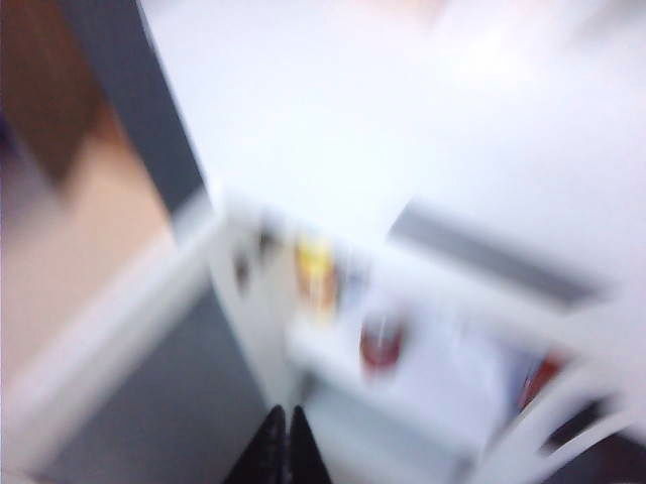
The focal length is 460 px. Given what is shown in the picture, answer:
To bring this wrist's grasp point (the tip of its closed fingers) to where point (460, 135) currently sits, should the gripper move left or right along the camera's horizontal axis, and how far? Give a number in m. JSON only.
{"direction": "right", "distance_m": 0.084}

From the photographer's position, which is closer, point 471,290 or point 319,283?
point 471,290

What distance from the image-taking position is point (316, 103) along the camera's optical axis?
299 millimetres

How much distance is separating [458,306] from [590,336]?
100mm

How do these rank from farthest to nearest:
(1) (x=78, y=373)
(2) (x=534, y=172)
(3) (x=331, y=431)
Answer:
(3) (x=331, y=431) > (1) (x=78, y=373) > (2) (x=534, y=172)

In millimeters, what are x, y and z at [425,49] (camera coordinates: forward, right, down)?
(251, 53, -104)

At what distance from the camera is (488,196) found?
0.285m

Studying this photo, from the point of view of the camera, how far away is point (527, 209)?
10.89 inches

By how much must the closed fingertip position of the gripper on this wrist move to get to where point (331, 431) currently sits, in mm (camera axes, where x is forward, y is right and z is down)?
(1042, 16, 434)

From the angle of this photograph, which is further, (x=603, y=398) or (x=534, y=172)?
(x=603, y=398)

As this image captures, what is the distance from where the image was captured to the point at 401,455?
1.101 m

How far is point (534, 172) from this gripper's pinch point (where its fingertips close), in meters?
0.214

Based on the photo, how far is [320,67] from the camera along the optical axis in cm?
27.5

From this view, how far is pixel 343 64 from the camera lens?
266 millimetres

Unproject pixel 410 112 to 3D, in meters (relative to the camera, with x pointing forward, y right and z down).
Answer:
(0.266, 0.047, -0.074)

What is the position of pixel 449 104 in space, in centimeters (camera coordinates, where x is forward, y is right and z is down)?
(24.9, 6.5, -7.4)

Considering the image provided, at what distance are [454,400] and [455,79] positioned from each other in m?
0.640

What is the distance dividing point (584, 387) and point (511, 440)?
0.199 meters

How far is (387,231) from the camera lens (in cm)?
36.8

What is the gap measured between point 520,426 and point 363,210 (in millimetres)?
333

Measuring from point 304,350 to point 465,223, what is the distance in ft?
1.850

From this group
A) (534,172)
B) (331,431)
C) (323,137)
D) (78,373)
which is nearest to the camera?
(534,172)

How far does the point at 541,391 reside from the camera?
446 mm

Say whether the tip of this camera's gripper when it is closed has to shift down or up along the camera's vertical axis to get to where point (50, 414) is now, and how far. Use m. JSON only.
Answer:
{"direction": "down", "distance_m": 0.115}

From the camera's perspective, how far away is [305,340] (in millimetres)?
830

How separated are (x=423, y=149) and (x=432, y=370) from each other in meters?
0.589
